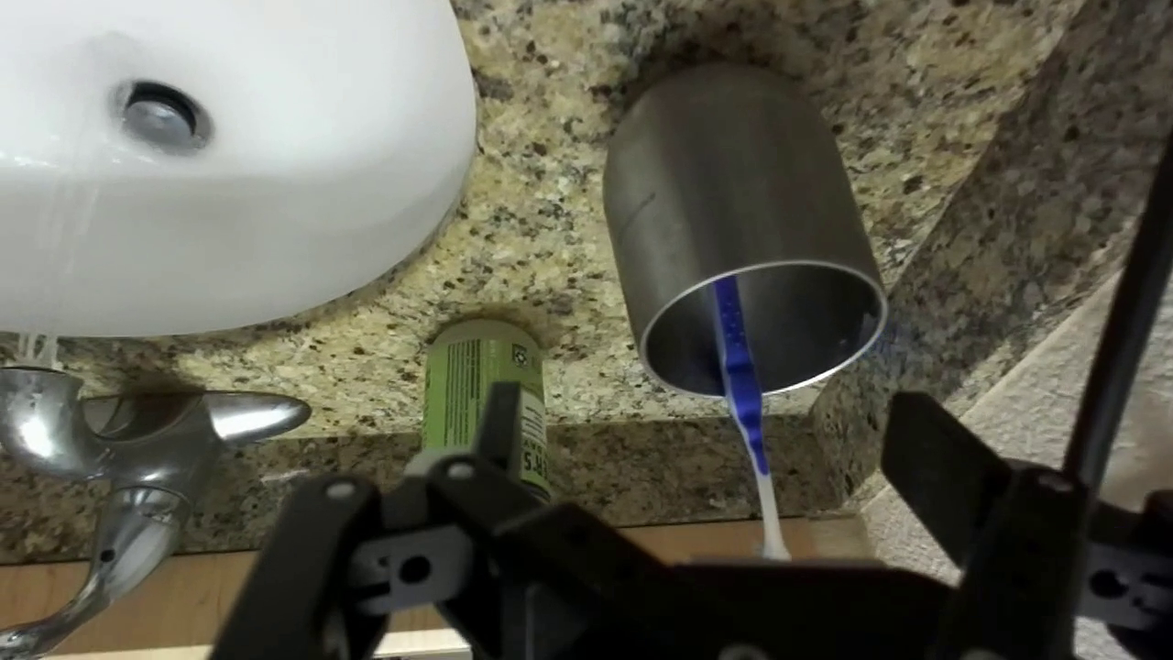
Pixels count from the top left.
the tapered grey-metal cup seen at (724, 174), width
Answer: about 86 mm
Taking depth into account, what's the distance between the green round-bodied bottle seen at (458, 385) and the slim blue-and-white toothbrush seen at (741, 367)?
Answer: about 172 mm
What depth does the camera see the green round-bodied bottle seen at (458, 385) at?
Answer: about 363 mm
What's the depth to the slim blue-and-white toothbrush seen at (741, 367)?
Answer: about 247 mm
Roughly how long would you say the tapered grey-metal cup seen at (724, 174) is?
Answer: about 130 mm
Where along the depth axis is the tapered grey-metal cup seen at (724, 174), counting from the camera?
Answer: about 227 mm
